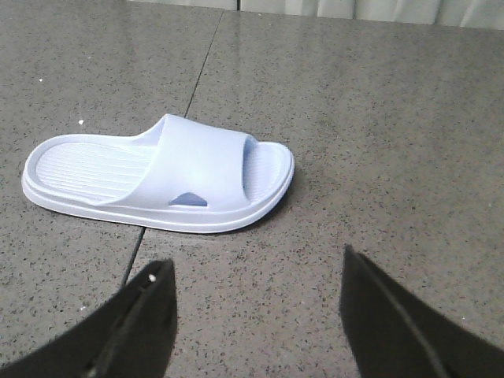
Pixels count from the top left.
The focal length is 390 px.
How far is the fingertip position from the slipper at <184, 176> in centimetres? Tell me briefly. The fingertips are 20.9 centimeters from the slipper at <184, 176>.
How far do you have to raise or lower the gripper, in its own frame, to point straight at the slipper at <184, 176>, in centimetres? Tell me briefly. It's 3.7 centimeters down in the gripper's frame.
